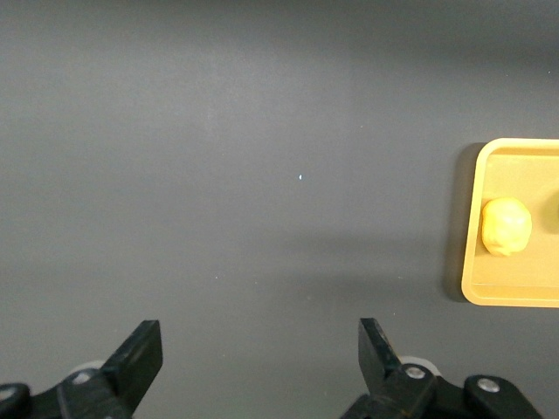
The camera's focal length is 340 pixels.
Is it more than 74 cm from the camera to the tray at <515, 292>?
no
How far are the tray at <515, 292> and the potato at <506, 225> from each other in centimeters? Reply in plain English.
I'd say 14.0 cm.
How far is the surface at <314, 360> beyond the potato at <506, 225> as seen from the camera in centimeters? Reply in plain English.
I'd say 10.5 cm.
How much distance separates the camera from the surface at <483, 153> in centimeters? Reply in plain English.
49.9 cm or so.
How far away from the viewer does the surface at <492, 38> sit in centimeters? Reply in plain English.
The camera is 50.0 cm from the surface at <492, 38>.
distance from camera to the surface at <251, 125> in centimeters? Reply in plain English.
53.0 cm.
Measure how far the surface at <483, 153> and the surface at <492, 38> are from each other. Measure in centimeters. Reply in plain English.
They're about 17.1 cm apart.
